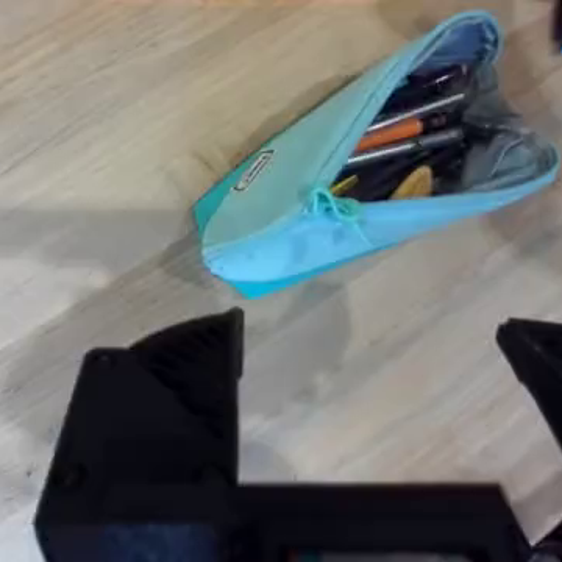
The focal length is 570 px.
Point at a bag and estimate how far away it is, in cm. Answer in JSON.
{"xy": [284, 231], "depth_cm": 31.2}
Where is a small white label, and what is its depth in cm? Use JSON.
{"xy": [264, 158], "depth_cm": 35.5}
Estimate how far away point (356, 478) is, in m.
0.420
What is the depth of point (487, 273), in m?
0.444
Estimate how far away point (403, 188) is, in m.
0.384
